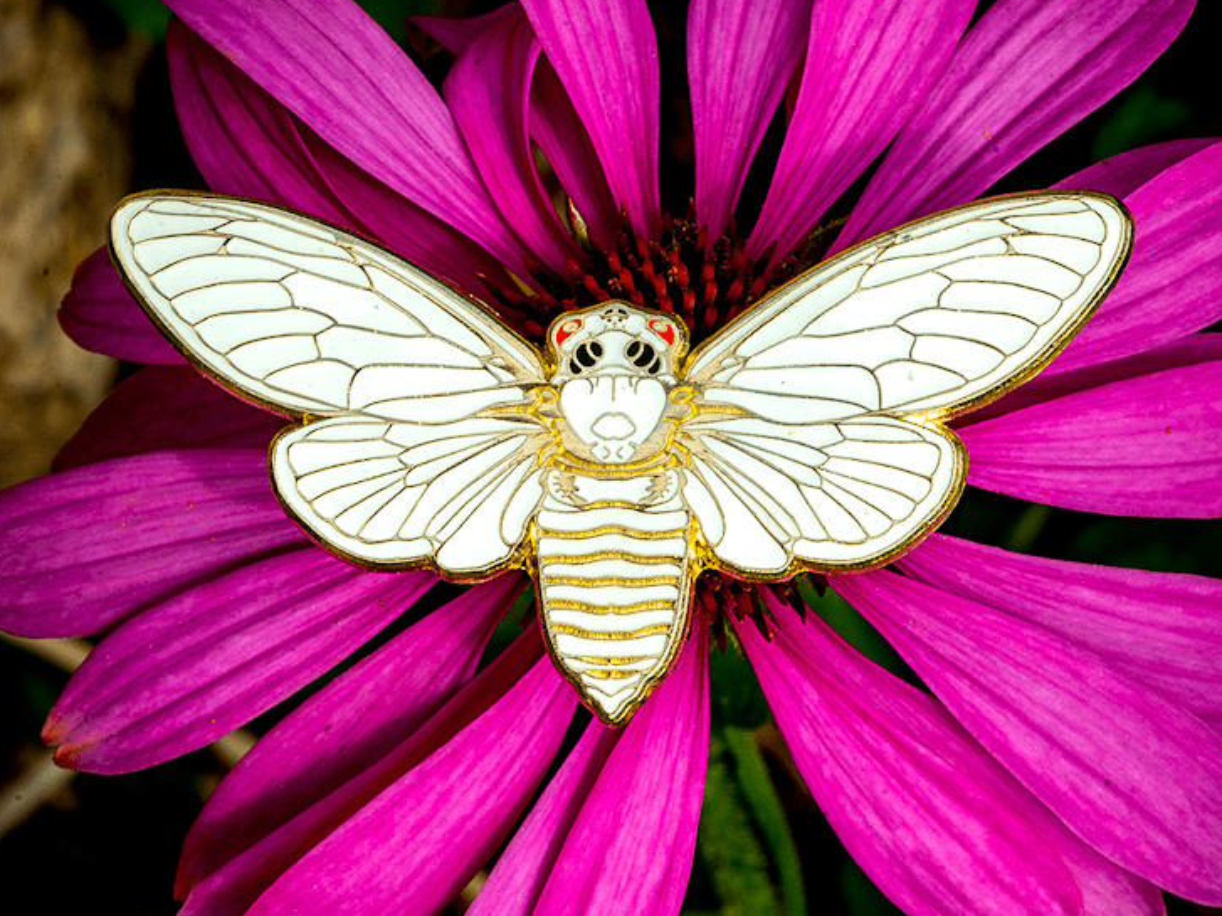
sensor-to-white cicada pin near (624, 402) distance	103 millimeters
